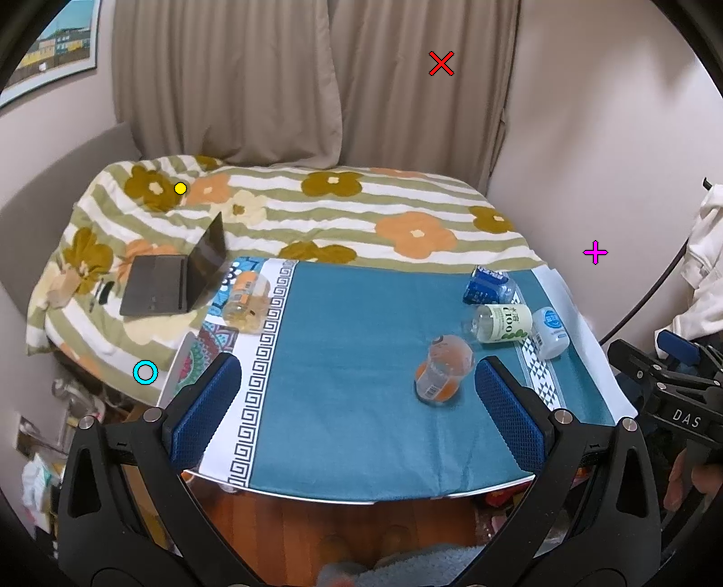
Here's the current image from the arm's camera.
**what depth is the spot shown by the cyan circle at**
54.6cm.

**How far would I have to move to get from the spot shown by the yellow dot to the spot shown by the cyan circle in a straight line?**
89.7cm.

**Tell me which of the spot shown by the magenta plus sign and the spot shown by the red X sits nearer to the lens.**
The spot shown by the magenta plus sign.

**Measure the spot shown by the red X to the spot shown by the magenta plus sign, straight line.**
115.7cm.

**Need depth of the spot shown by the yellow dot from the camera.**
107.1cm.

